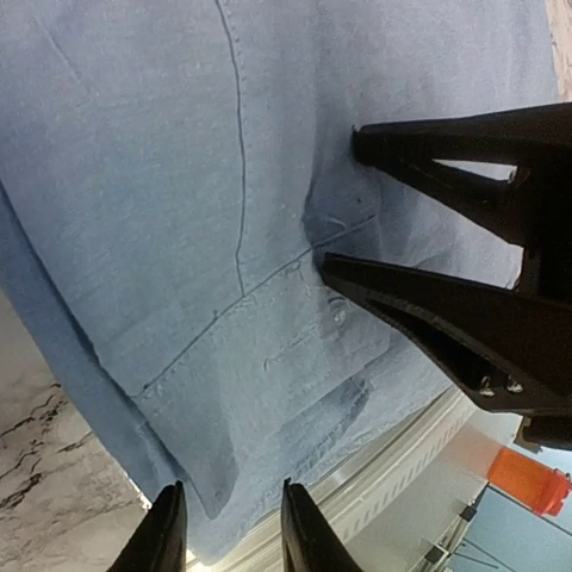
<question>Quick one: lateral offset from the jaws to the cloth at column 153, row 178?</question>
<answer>left 0.019 metres</answer>
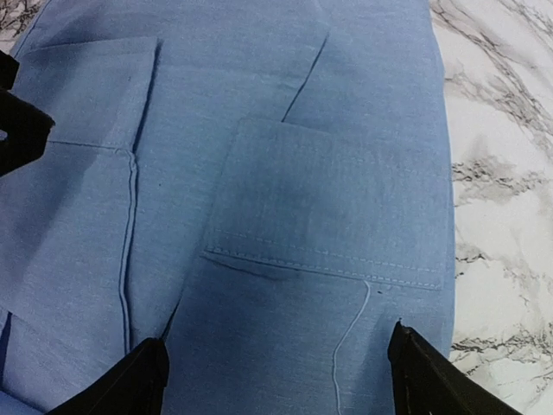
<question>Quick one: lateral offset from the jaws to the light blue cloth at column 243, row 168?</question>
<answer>left 0.012 metres</answer>
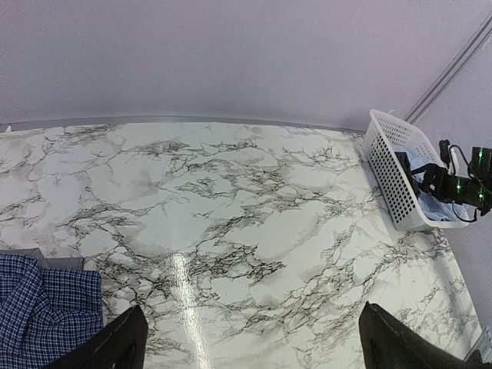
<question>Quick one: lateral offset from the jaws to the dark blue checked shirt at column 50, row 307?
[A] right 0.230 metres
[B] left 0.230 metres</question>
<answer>B</answer>
